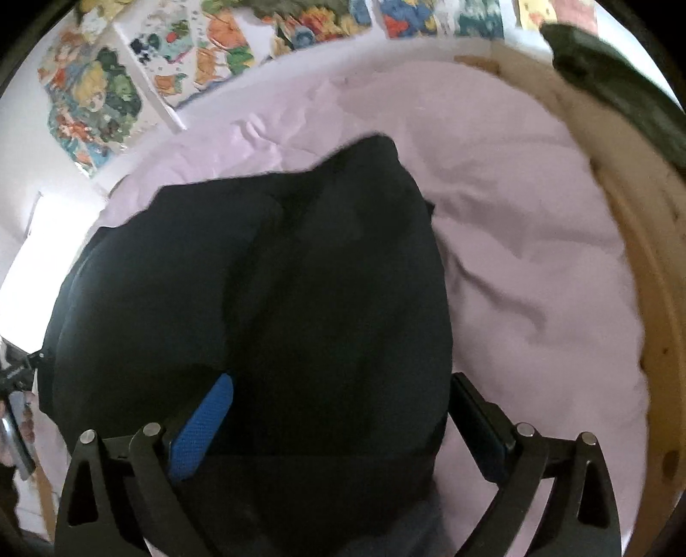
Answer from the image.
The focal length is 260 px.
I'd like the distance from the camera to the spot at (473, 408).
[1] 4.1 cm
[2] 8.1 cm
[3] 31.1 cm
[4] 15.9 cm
[2] 8.1 cm
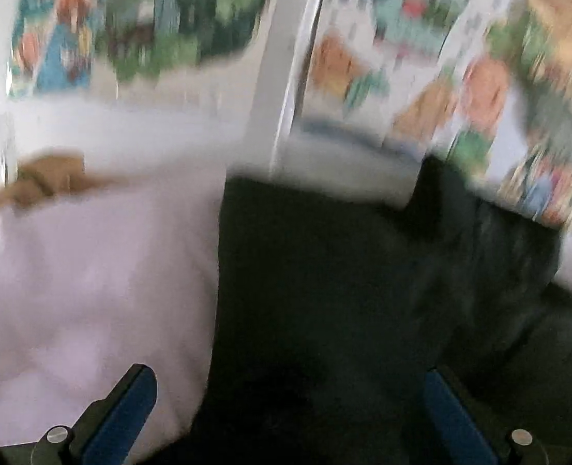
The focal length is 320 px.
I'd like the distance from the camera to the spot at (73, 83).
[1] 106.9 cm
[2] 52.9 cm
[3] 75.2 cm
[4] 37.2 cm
[4] 37.2 cm
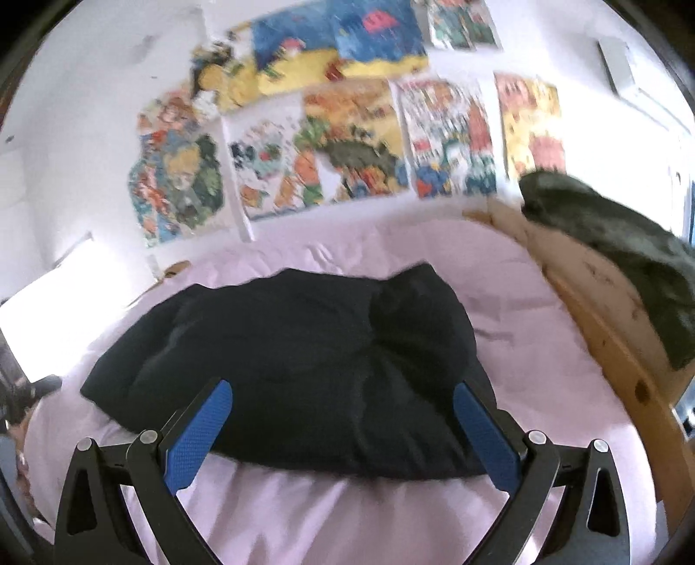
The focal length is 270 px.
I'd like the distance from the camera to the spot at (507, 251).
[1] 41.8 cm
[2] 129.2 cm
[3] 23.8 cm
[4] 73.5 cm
[1] 41.8 cm
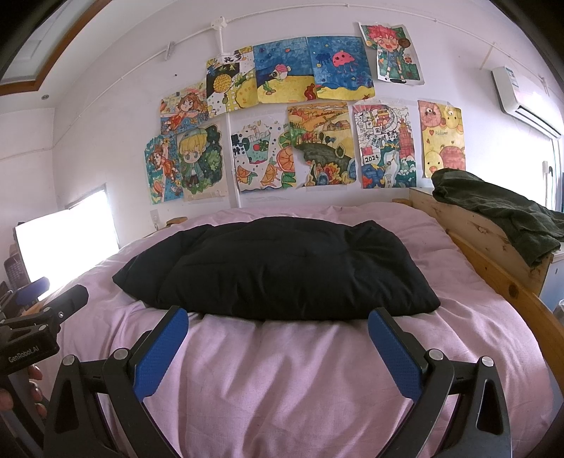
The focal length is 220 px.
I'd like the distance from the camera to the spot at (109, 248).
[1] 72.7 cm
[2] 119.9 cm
[2] 119.9 cm
